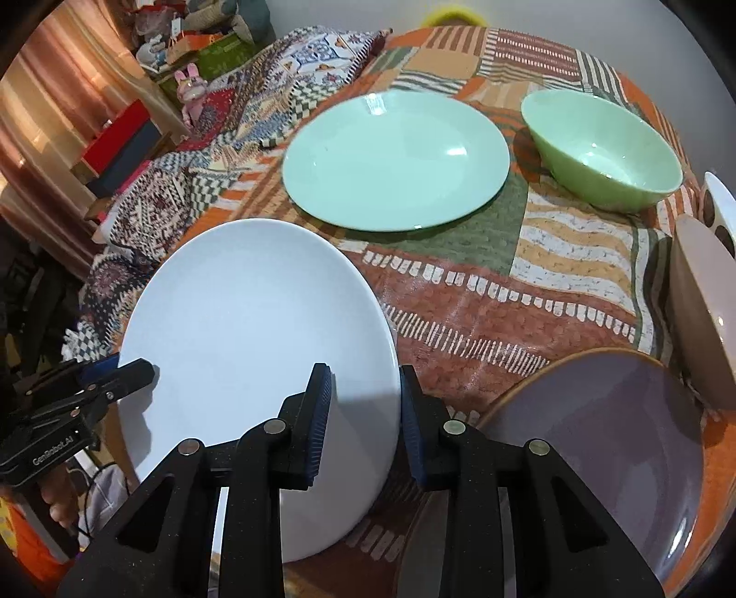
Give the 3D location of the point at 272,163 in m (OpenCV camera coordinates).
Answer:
(-0.088, -0.141, 0.248)

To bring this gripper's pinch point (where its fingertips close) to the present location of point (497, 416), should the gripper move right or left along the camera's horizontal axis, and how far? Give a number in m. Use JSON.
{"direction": "right", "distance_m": 0.054}

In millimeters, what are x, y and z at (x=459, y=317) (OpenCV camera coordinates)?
(51, 6, 139)

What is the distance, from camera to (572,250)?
131 mm

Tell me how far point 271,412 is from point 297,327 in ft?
0.151

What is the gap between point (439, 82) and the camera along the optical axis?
320mm

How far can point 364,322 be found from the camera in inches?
4.68

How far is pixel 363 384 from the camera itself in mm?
114

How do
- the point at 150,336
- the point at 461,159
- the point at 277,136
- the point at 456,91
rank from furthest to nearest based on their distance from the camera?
1. the point at 277,136
2. the point at 456,91
3. the point at 461,159
4. the point at 150,336

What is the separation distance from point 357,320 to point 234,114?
675 mm

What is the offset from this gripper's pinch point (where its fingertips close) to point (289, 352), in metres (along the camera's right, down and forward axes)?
(-0.037, -0.013, 0.008)

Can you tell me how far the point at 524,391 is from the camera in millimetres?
99

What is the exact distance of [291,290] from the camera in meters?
0.140

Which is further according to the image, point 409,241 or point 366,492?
point 409,241

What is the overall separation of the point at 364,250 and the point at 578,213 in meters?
0.149

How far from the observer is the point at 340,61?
1.376 feet

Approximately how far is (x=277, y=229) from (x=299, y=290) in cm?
3.6

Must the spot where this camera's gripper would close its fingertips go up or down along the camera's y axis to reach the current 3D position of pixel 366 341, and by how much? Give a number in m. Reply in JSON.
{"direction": "up", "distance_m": 0.022}

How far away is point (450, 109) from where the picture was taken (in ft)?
0.682

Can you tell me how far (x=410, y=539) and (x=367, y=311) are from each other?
105 mm

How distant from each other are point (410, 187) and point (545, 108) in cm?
15.0

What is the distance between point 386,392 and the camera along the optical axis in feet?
0.350

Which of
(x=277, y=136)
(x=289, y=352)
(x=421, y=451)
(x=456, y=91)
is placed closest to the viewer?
(x=421, y=451)

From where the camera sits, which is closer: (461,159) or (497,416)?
(497,416)

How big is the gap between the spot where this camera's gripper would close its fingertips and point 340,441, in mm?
30

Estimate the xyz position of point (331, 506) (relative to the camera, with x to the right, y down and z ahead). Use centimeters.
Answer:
(-1.2, 8.6, 9.9)

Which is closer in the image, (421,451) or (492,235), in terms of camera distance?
(421,451)
